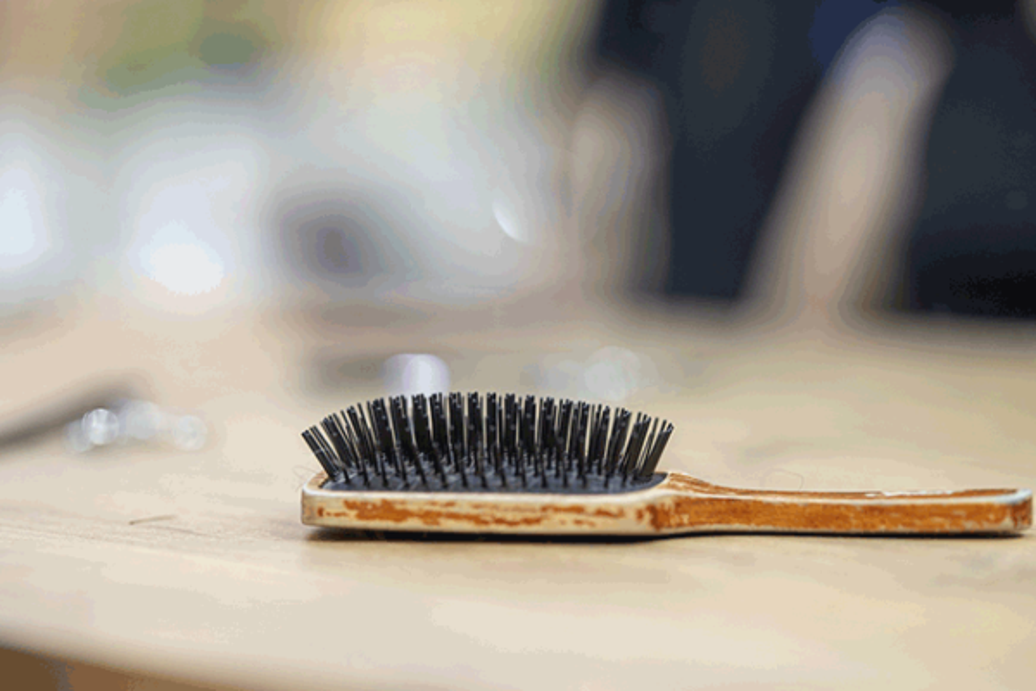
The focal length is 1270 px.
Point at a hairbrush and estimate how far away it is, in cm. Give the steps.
Location: (577, 477)
Edges: (313, 451), (1028, 519)
Apparent span = √((1028 - 313)² + (519 - 451)²) = 718 px
Physical span ≈ 23.6 cm
Depth = focal length · physical span / apparent span = 1270 · 23.6 / 718 = 41.7 cm
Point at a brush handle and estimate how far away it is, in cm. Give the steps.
Location: (840, 512)
Edges: (656, 508), (1029, 515)
Apparent span = √((1029 - 656)² + (515 - 508)²) = 373 px
Physical span ≈ 12.0 cm
Depth = focal length · physical span / apparent span = 1270 · 12.0 / 373 = 40.9 cm
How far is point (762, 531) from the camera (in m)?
0.416
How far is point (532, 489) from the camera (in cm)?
41.2
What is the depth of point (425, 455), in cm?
43.7
